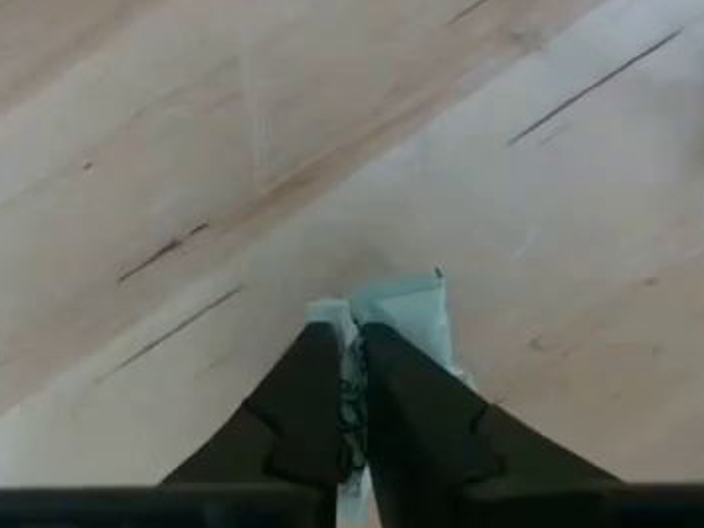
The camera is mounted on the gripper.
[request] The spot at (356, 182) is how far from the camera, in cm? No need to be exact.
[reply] 9
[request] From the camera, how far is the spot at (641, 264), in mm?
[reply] 90
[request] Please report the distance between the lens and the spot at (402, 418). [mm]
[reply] 78
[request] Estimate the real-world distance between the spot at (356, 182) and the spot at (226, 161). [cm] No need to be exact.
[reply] 2
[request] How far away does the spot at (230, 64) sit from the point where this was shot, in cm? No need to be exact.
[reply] 9
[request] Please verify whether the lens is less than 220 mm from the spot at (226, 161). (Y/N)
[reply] Y
